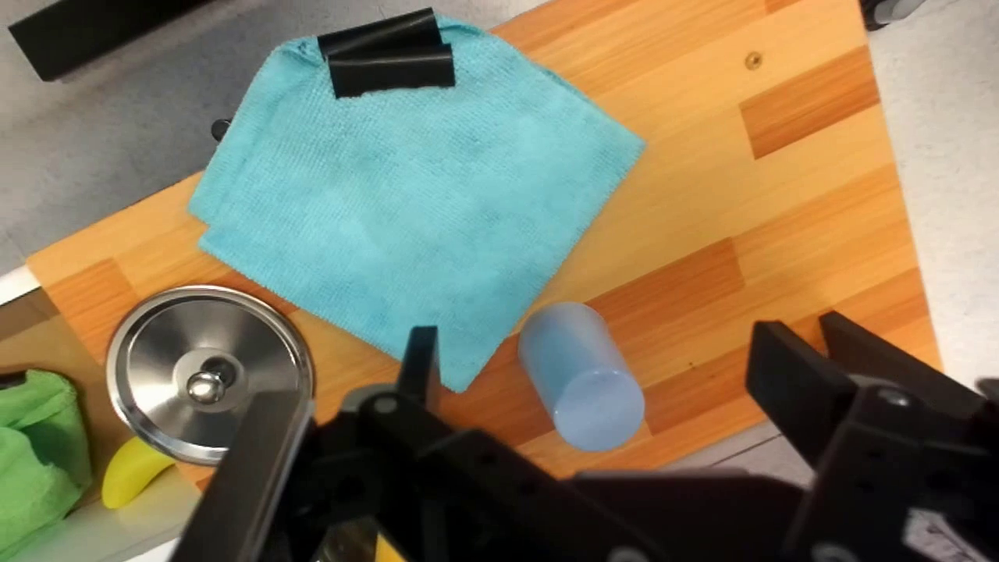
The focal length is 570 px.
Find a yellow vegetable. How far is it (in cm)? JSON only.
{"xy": [140, 461], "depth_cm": 39.6}
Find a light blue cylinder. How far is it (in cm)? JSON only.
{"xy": [588, 389], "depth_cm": 24.2}
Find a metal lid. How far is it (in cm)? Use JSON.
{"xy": [206, 350], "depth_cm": 28.6}
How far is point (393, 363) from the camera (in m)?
0.301
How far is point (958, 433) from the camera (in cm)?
11.4
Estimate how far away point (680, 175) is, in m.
0.284
